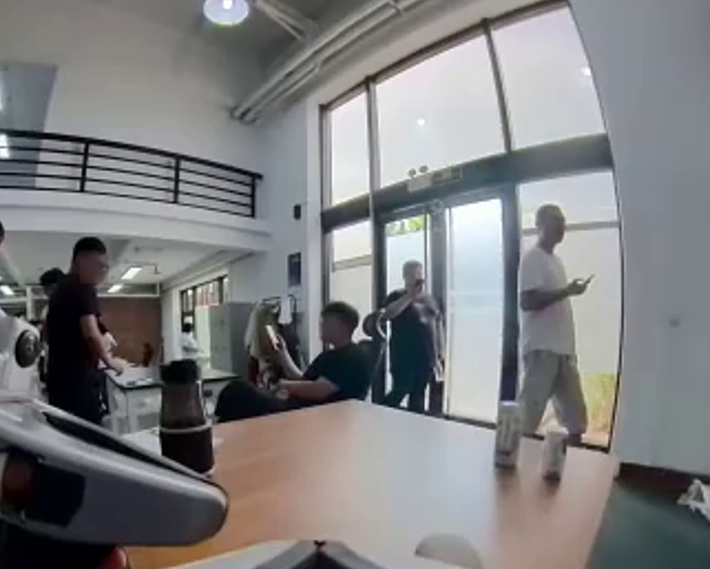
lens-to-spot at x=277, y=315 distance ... 4.43 metres.
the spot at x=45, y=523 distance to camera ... 0.06 metres.
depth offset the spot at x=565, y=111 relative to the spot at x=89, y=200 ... -0.52 metres.
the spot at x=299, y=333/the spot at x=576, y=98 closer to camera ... The spot at x=576, y=98.
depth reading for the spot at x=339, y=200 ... 4.56 metres.
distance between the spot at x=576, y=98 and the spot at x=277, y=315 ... 4.10 metres.
